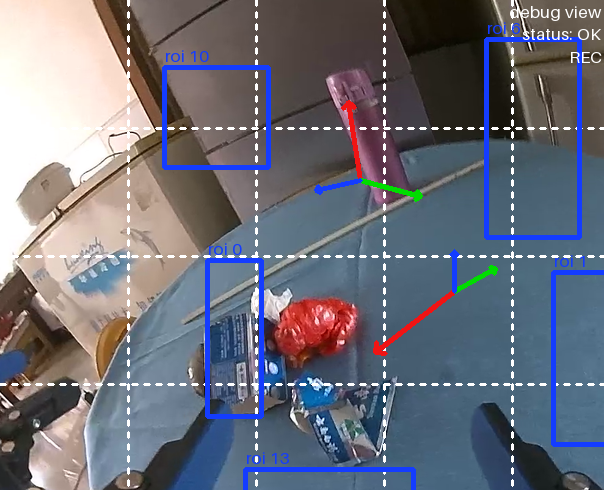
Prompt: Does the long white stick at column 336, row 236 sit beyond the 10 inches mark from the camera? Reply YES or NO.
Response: YES.

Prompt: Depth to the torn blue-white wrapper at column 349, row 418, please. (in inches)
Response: 10.2

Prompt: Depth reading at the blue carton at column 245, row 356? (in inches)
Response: 13.0

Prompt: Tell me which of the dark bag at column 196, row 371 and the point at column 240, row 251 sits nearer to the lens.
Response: dark bag at column 196, row 371

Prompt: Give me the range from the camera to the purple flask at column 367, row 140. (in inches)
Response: 22.0

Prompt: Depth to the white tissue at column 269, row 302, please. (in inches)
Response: 16.7

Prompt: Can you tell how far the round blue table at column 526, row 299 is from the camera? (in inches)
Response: 11.9

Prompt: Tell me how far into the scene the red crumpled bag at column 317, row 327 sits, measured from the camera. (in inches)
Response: 13.2

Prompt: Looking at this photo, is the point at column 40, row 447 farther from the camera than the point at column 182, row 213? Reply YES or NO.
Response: YES.

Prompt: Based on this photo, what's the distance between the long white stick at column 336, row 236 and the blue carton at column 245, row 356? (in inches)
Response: 11.5

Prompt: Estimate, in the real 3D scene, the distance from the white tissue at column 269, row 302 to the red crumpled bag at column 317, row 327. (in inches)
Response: 4.0

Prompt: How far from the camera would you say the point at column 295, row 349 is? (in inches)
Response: 12.9

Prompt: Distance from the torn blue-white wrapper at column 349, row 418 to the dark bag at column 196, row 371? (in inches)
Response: 6.6

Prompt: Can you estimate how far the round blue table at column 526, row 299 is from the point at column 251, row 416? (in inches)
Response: 11.3

